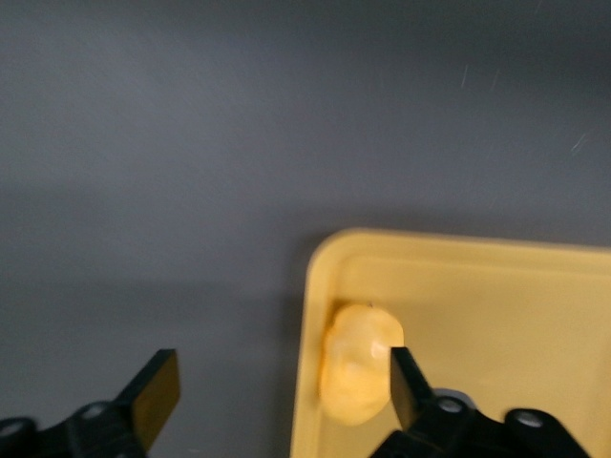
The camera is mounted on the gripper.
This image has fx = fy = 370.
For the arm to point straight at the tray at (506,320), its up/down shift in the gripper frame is 2.4 centimetres down.
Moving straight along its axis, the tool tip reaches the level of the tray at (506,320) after 14.5 centimetres.
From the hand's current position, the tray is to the right.
